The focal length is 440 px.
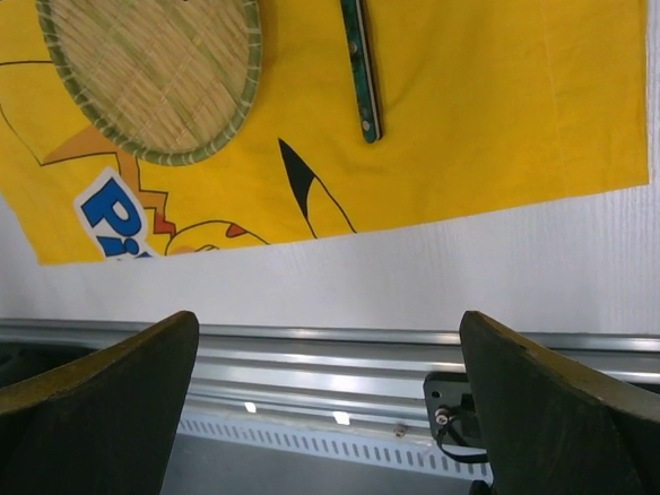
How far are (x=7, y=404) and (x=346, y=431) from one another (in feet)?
1.230

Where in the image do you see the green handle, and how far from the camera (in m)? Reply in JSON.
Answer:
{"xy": [361, 60], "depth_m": 0.263}

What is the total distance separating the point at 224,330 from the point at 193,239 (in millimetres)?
98

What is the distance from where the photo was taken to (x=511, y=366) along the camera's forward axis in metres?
0.107

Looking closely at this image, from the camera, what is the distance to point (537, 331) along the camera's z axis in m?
0.306

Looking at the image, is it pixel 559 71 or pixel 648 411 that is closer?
pixel 648 411

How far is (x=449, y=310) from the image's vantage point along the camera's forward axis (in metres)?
0.324

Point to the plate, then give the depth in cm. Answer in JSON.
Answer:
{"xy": [148, 60], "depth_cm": 31.8}

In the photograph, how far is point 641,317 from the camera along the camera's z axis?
0.274 meters

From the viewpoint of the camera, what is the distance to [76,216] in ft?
1.410

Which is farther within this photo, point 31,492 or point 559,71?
point 559,71

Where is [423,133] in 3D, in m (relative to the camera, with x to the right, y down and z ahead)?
(0.058, -0.070, 0.275)

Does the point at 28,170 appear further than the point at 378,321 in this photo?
Yes

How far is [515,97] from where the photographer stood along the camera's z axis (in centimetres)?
24.7

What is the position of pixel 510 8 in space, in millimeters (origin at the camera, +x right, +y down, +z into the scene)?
(94, -125, 229)

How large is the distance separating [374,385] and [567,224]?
0.671ft

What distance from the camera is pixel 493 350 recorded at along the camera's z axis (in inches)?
4.67

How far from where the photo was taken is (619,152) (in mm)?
239

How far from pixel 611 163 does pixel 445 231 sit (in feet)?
0.339
